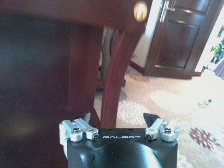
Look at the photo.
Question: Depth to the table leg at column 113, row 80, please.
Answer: 52.9 cm

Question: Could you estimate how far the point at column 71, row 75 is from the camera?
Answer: 82.4 cm

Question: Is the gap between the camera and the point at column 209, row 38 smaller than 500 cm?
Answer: yes

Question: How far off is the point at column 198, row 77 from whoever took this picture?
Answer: 249.0 cm

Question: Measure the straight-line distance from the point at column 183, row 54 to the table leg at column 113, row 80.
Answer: 189.9 cm

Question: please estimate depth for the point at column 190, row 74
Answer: 222.9 cm

